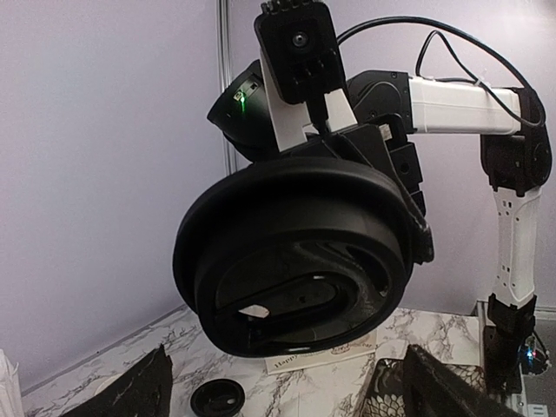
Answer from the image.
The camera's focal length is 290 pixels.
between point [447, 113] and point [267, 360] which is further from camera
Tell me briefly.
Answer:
Point [267, 360] is more distant.
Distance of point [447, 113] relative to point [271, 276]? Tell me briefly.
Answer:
~0.260 metres
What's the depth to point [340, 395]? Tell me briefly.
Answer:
Looks like 0.409 metres.
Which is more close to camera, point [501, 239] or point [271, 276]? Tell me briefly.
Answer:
Point [271, 276], I think.
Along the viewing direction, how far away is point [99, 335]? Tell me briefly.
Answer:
It's about 0.545 metres away.
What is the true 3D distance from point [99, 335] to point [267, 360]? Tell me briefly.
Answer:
roughly 0.395 metres
